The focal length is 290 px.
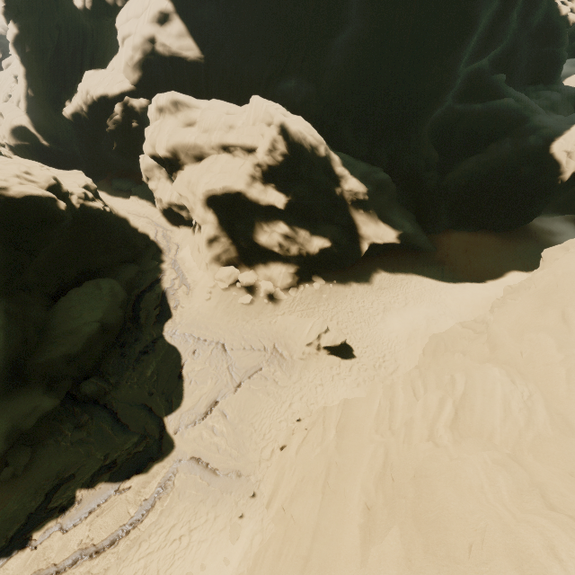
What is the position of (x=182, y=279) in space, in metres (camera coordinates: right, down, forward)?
(-8.15, -0.59, 22.39)

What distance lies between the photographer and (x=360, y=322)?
2175cm

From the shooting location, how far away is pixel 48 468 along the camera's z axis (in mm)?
12266

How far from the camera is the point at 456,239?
30047mm

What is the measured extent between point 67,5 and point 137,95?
1251 cm

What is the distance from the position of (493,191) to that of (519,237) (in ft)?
19.0

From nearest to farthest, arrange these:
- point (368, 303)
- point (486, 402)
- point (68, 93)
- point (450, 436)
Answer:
point (450, 436) → point (486, 402) → point (368, 303) → point (68, 93)

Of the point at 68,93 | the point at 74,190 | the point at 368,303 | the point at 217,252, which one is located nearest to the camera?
the point at 74,190

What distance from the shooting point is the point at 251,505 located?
1197 centimetres

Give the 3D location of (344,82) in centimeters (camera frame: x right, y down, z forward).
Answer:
(563, -2026, 2838)

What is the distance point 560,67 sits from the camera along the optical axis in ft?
129

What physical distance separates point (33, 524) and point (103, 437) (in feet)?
11.0

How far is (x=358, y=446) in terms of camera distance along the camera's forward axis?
11961 millimetres

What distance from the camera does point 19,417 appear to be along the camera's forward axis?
12.8 m

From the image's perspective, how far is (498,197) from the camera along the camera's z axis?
2881cm

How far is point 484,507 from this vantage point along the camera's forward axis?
5797mm

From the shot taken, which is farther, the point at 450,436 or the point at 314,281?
the point at 314,281

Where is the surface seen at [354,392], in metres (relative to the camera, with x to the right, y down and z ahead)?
(3.85, 6.02, 16.53)

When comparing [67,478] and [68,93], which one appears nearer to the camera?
[67,478]

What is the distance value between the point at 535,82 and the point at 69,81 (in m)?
59.1

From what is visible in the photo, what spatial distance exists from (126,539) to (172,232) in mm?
24183

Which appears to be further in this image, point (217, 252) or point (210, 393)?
point (217, 252)

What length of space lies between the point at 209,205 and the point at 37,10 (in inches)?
1269
